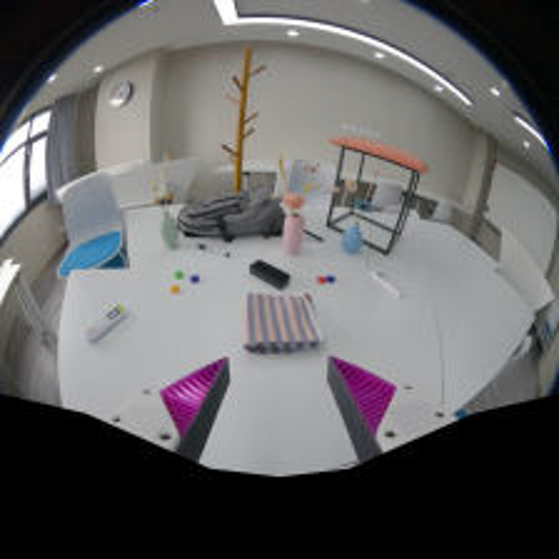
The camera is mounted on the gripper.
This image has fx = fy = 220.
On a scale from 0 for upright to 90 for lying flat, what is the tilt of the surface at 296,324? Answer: 83°.
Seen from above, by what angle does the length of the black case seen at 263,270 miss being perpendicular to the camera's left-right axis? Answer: 60°.
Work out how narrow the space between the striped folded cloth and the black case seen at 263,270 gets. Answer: 50mm.
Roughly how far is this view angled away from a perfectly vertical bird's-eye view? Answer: 51°.
